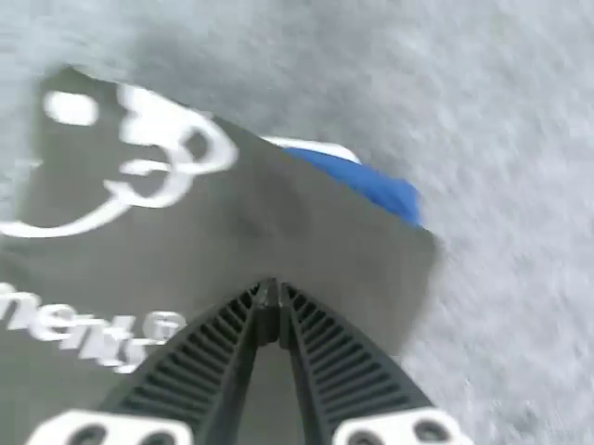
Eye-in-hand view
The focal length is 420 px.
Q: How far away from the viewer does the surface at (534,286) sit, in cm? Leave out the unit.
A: 23.4
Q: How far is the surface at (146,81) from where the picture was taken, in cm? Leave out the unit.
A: 21.8
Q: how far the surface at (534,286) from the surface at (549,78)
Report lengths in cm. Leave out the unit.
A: 11.9
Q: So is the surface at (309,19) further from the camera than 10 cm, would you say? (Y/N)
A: Y.
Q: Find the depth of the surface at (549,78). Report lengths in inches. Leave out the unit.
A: 9.4
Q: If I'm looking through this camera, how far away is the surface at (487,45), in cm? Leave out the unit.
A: 23.7
